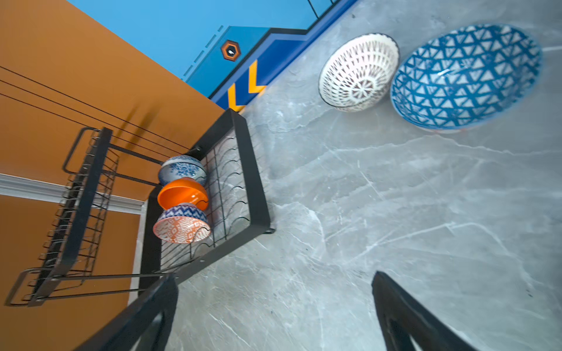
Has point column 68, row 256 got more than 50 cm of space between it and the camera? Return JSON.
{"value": false}
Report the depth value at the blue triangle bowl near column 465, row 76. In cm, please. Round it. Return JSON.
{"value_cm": 24}
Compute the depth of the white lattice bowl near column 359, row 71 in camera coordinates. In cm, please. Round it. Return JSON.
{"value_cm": 33}
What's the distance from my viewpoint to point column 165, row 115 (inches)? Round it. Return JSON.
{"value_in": 22}
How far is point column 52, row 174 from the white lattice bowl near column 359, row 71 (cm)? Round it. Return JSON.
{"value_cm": 93}
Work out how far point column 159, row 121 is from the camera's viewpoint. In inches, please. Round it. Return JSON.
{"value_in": 22}
